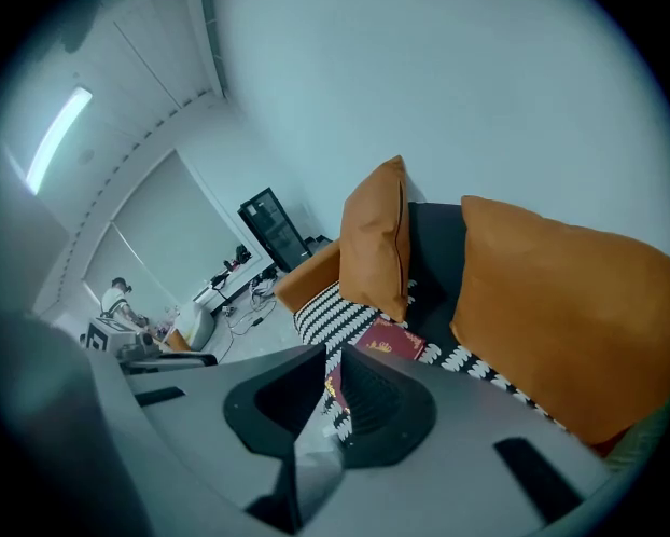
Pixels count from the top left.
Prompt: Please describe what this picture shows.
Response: A wide-angle view past a gripper's dark jaws shows a sofa with orange-brown cushions, a black-and-white patterned covering and a dark red item with gold markings, with a person, cables and a window area in the background of the room.

Prompt: In this photo, does point (450,332) lie less than 30 inches from the point the shot was taken from? Return a boolean.
Response: true

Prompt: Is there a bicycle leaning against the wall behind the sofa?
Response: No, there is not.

Prompt: how far is it the point near (391,341) to point (305,174)
No need to be exact. Reply in plain English.
Response: Going straight from the point near (391,341) to point (305,174) covers 55 inches.

Prompt: Find the distance between the point near (391,341) and the camera. No need to be exact. Reply in plain English.
Response: The distance from the camera to the point near (391,341) comes out to 17 inches.

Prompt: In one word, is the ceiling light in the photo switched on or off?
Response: On

